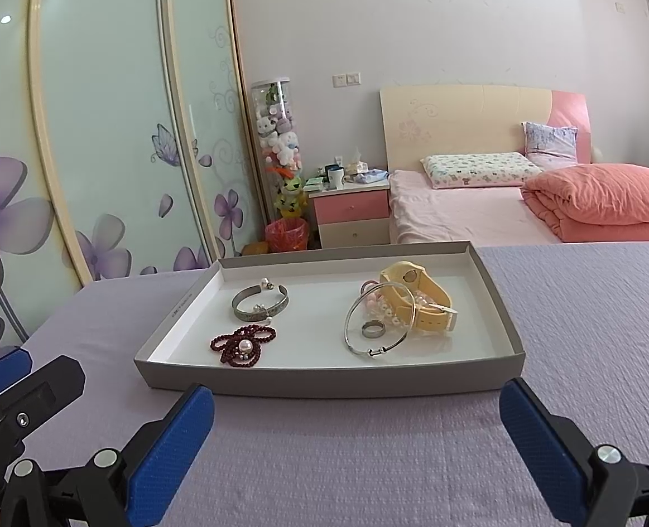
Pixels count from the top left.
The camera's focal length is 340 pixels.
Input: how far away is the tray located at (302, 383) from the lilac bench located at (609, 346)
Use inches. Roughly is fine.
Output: 11
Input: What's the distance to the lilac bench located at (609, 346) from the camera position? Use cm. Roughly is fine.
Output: 22
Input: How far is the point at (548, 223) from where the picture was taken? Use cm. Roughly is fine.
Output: 116
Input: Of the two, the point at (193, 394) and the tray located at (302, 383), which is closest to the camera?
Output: point at (193, 394)
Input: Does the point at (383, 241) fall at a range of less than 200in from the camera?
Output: Yes
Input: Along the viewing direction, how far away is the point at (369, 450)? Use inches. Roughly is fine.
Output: 8
